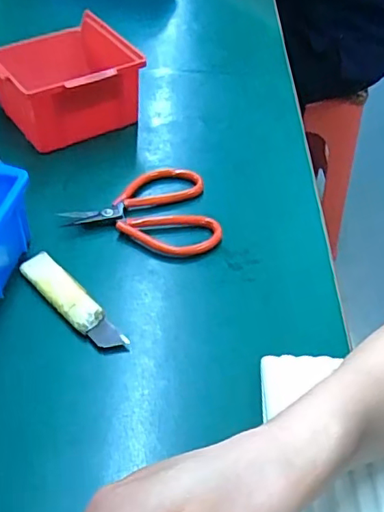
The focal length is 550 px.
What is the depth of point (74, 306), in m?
0.387
